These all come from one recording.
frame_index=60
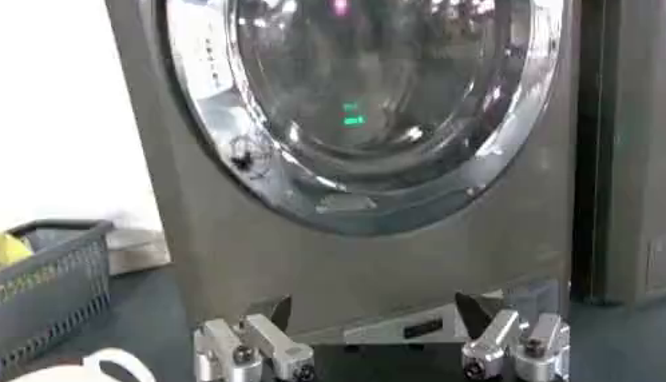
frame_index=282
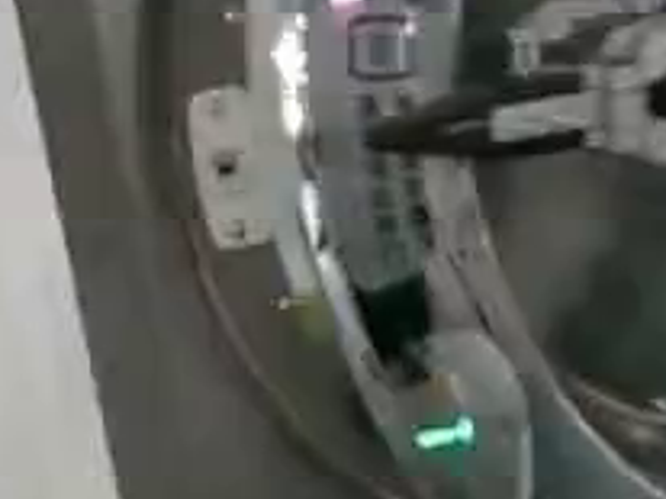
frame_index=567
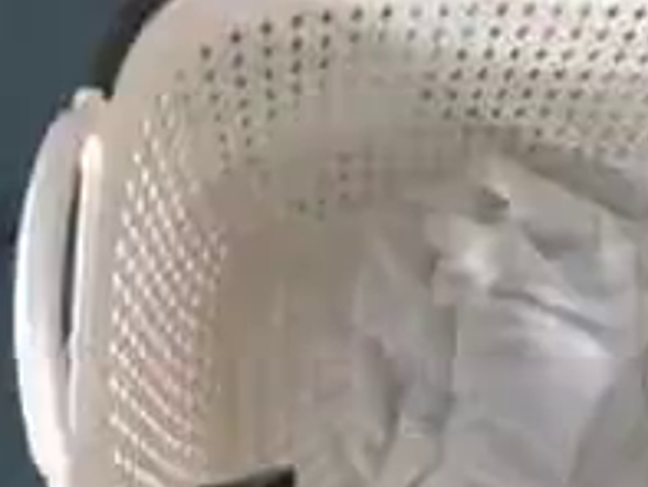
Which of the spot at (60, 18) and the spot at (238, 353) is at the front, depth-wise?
spot at (238, 353)
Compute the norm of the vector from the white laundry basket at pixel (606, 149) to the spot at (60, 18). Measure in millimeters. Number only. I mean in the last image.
342
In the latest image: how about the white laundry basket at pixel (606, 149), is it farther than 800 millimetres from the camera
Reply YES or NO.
NO.
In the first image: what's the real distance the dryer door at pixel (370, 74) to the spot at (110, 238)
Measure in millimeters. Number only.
1106
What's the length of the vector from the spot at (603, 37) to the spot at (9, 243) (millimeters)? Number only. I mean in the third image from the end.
1444
